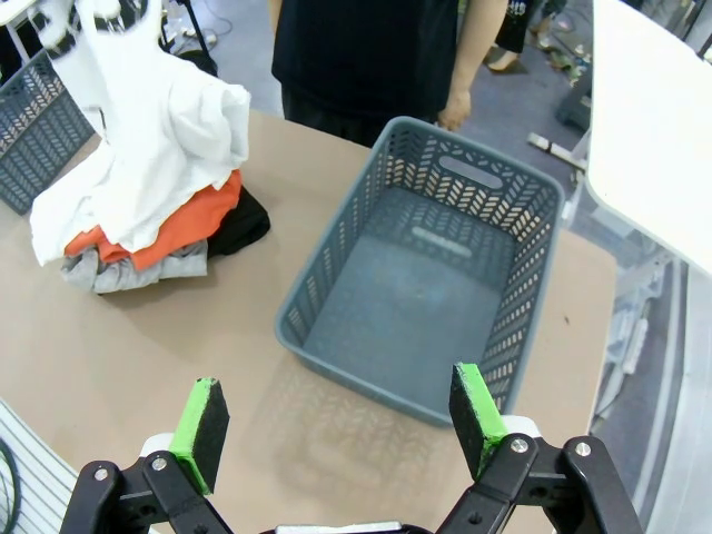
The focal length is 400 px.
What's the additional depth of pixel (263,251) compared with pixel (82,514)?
Taking pixel (82,514) as the reference, pixel (263,251) is farther away by 44.5 centimeters.
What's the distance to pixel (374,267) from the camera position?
The scene depth at pixel (374,267) is 50.5 centimeters.
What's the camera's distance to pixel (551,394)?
The camera sees pixel (551,394) at a depth of 45.2 centimeters.
